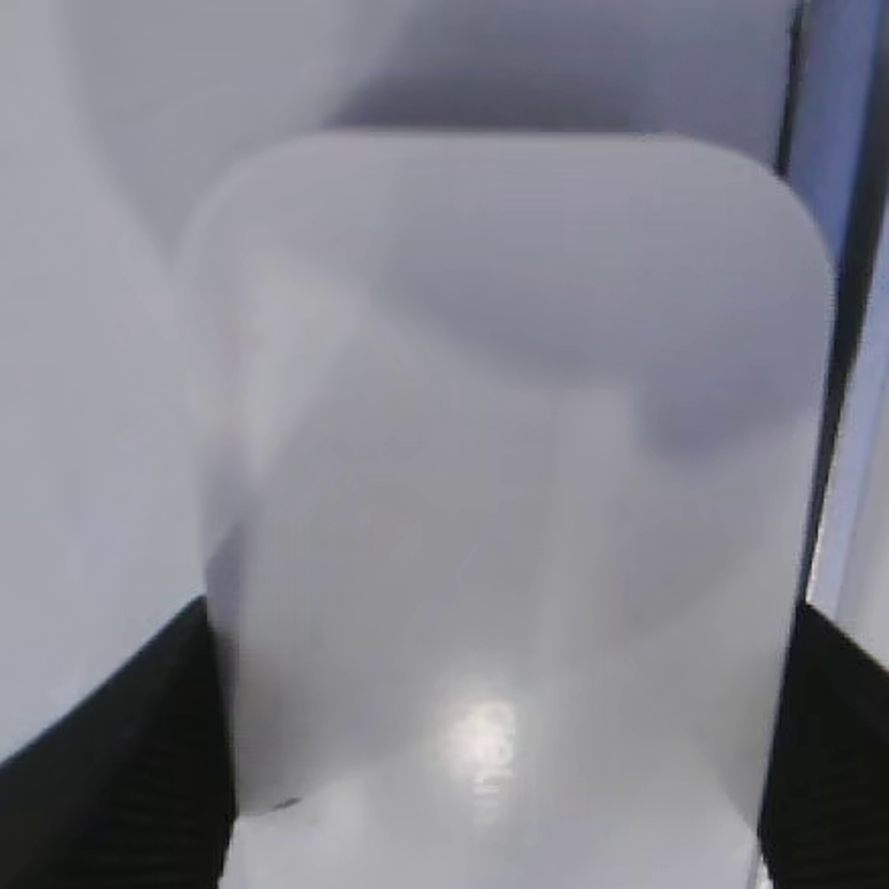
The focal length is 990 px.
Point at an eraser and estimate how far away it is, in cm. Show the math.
Location: (500, 449)
Edges: (208, 552), (800, 552)
Size in the image = 800 − 208 = 592 px
Real size ≈ 6.0 cm
Depth = focal length × real size / size in the image = 990 × 6.0 / 592 = 10.0 cm
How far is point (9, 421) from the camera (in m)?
0.15
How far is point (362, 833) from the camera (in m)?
0.11
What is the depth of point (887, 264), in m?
0.15
